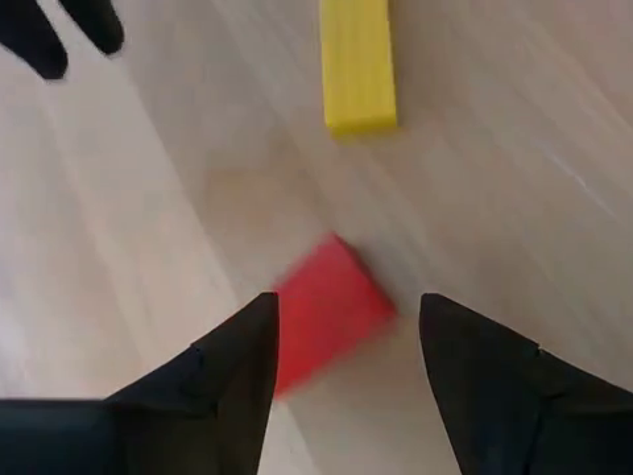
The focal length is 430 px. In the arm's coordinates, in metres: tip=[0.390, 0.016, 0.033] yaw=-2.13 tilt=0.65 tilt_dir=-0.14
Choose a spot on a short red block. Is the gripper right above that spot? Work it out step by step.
Short red block: at (331, 310)
Where the gripper would land: (365, 320)
Gap right in the picture ≈ -0.010 m
Gap up in the picture ≈ 0.003 m
Picture right, in the arm's axes = (cos(yaw), sin(yaw)) = (cos(-2.13), sin(-2.13)) = (-0.531, -0.848)
Picture up, in the arm's axes = (-sin(yaw), cos(yaw)) = (0.848, -0.531)
Move = gap right * picture right + gap up * picture up = -0.010 * (-0.531, -0.848) + 0.003 * (0.848, -0.531) = (0.008, 0.007) m
Goal = tip + move = (0.390, 0.016) + (0.008, 0.007) = (0.398, 0.023) m
Distance to move = sqrt(0.008^2 + 0.007^2) = 0.011 m
Lined up (within 0.02 m)? 0.011 < 0.02, so yes
